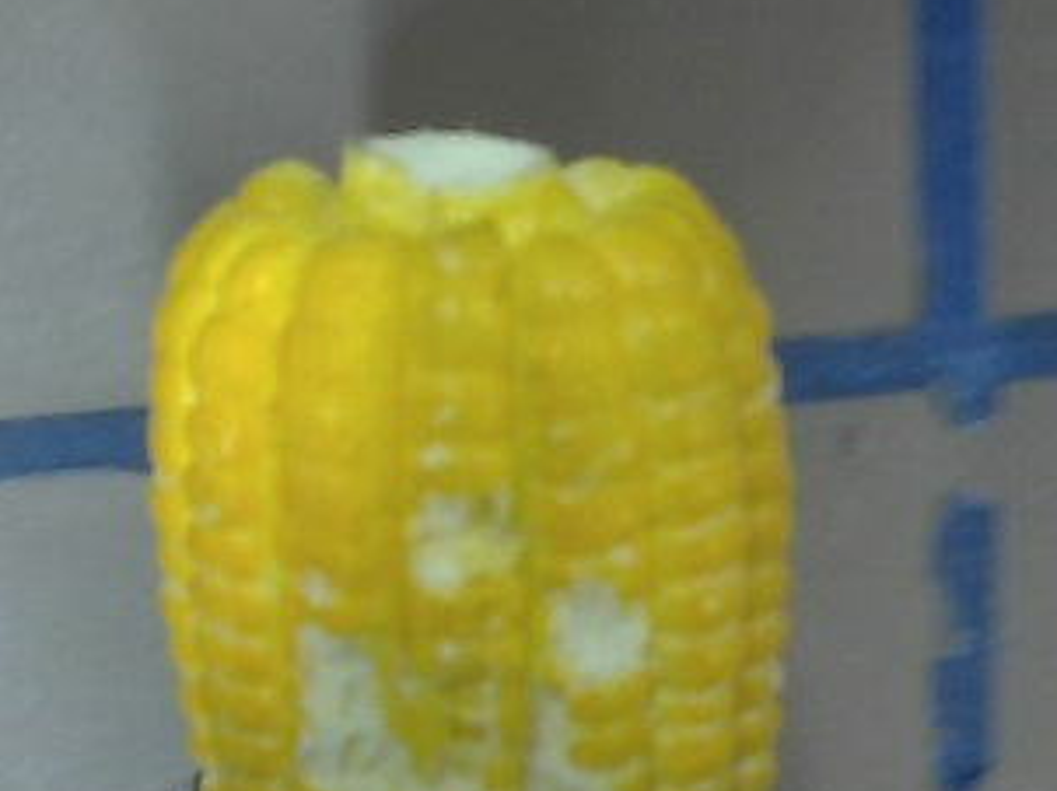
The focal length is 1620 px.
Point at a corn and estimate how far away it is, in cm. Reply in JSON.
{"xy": [477, 470], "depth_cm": 11.5}
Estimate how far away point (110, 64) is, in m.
0.24
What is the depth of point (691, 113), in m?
0.24
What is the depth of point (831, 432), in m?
0.25
